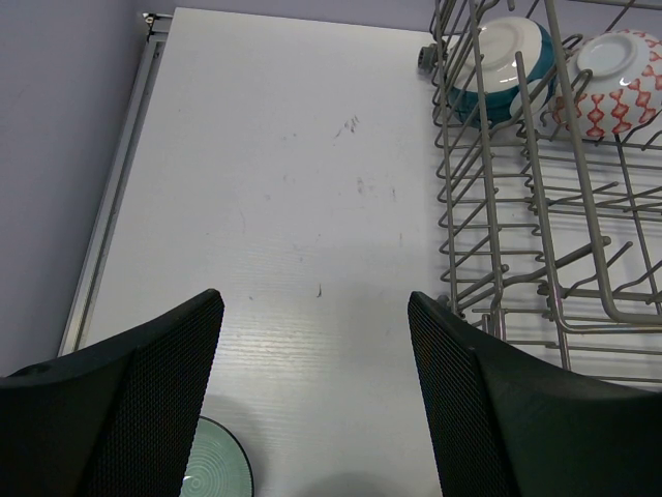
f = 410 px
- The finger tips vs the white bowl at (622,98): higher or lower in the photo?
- lower
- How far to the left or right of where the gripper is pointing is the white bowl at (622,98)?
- right 29.4cm
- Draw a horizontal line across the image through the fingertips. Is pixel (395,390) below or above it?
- below
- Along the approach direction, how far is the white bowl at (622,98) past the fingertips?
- 29.4cm
